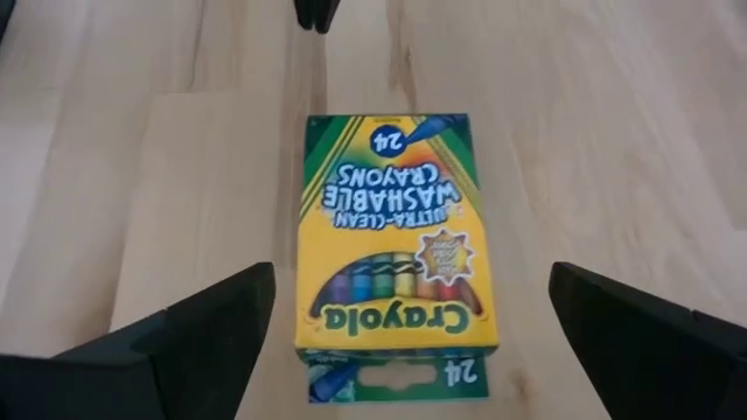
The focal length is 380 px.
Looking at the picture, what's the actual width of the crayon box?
The crayon box: about 0.070 m.
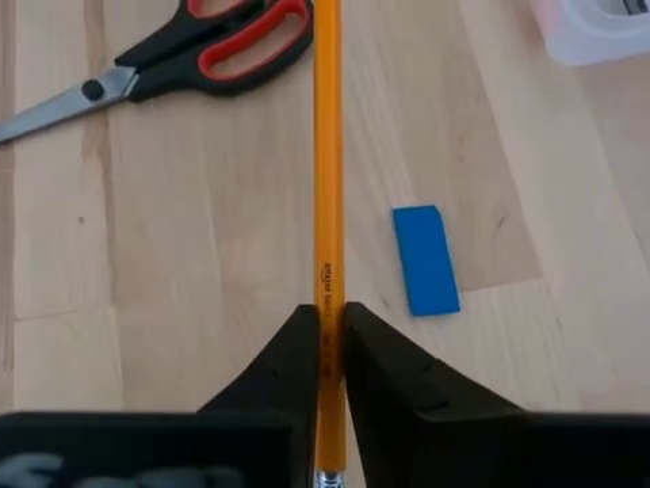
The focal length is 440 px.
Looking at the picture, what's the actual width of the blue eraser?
The blue eraser: about 0.021 m.
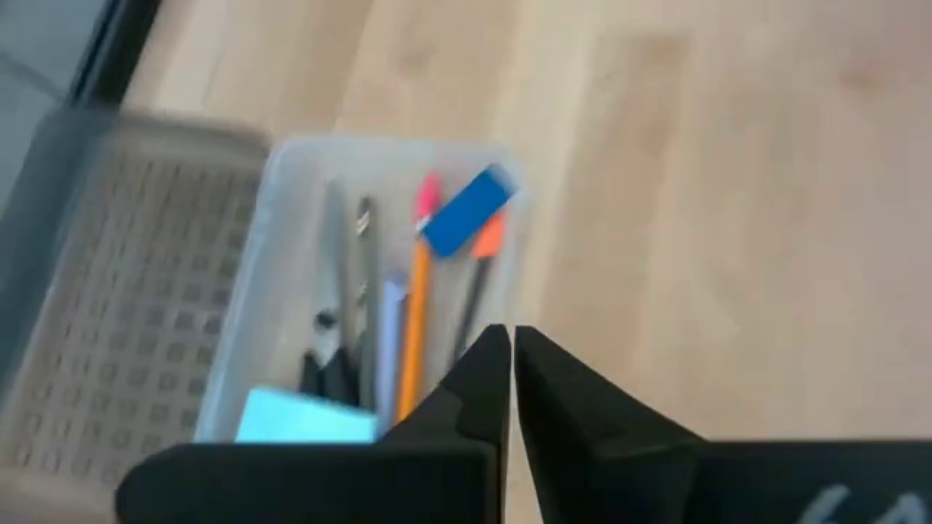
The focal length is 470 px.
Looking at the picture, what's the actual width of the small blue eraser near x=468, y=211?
The small blue eraser near x=468, y=211: about 0.019 m.
